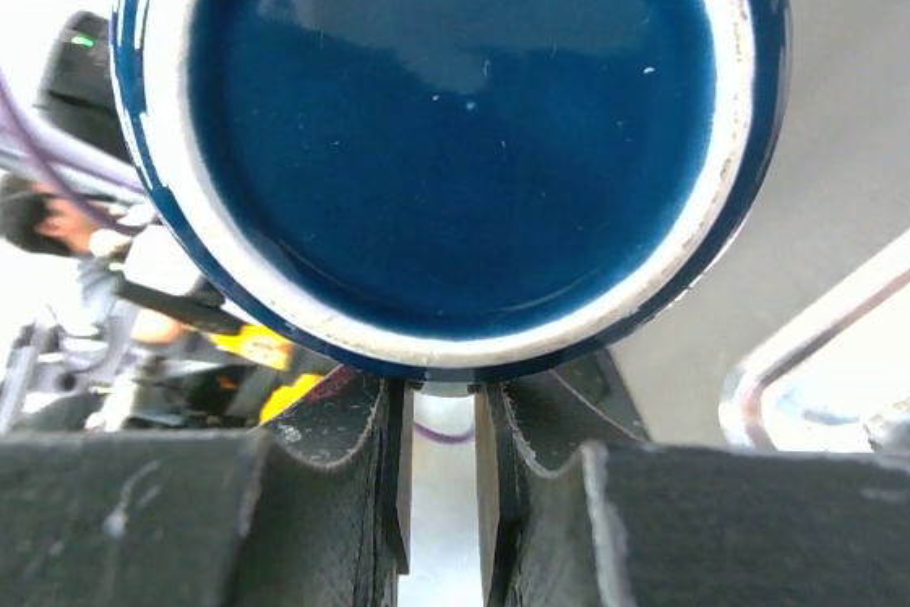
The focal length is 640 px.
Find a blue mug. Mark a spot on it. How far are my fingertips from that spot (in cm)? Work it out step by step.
Where the fingertips would meet: at (451, 310), depth ≈ 14.9 cm
Blue mug: at (451, 80), depth ≈ 7.4 cm
Ahead = object depth - fingertip depth = 7.4 - 14.9 = -7.5 cm
Right of the fingertips ≈ 0.2 cm
Down from the fingertips ≈ -3.7 cm
Straight-line distance = sqrt(ahead^2 + right^2 + down^2) = sqrt((-7.5)^2 + 0.2^2 + (-3.7)^2) = 8.4 cm
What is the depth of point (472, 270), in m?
0.08
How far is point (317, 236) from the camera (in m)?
0.08
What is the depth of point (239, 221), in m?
0.08
